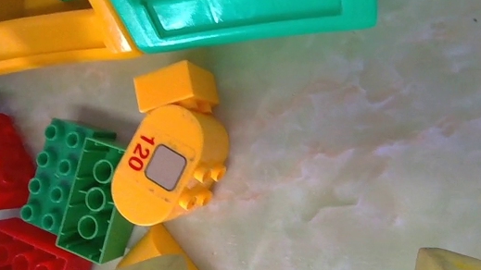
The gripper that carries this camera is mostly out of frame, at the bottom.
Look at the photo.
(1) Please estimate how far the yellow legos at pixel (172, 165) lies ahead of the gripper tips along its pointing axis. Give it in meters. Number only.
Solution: 0.084
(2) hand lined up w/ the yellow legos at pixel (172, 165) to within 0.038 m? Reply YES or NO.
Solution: NO
